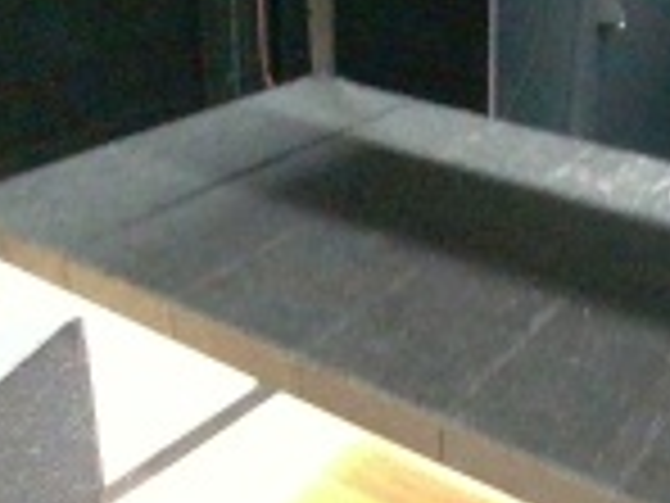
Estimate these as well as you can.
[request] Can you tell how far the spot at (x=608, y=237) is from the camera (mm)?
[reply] 279 millimeters
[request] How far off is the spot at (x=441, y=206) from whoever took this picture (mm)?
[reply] 302 millimeters
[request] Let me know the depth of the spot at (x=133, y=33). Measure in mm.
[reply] 1547 millimeters
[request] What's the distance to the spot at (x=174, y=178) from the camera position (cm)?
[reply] 32.7 centimeters
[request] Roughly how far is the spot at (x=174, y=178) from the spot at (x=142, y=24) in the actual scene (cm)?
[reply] 129.4 centimeters
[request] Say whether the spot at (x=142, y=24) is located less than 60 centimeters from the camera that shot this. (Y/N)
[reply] N
